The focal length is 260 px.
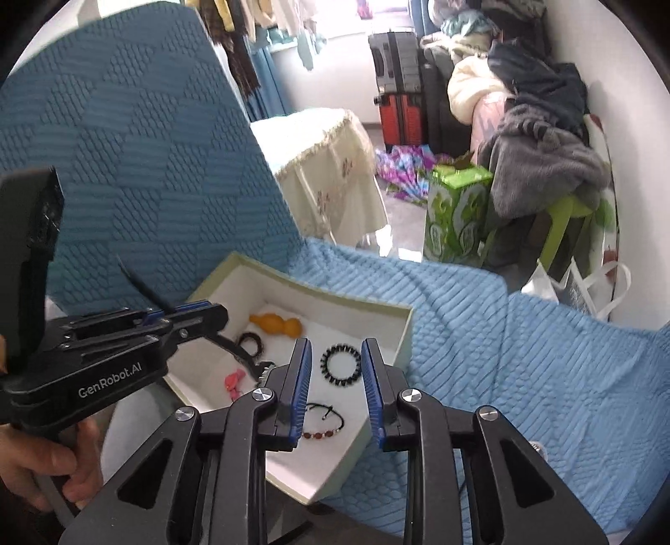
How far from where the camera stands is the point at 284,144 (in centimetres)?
48.0

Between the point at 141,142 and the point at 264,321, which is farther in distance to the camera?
the point at 264,321

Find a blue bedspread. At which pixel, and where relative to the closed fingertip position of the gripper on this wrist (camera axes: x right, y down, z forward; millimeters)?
(524,356), offset (235, 58, 113)

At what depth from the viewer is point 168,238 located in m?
0.255

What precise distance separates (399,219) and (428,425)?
3.641ft

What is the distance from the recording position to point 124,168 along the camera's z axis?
18.8 cm

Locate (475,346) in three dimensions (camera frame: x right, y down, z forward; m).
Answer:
(0.175, 0.080, 0.272)

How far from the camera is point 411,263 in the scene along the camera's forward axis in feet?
1.249

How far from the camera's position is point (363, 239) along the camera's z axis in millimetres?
885

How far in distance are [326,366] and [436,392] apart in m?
0.135

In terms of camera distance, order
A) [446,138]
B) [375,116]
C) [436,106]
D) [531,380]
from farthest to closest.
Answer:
1. [375,116]
2. [446,138]
3. [436,106]
4. [531,380]

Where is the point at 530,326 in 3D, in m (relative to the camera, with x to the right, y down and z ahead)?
(0.263, 0.061, 0.263)

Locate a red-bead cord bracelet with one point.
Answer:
[325,424]

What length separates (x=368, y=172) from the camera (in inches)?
28.03

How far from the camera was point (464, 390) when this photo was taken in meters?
0.243

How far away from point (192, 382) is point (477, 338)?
1.230 feet

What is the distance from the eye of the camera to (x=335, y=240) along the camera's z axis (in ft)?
2.192

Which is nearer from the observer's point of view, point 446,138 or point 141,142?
point 141,142

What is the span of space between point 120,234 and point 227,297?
0.165 m
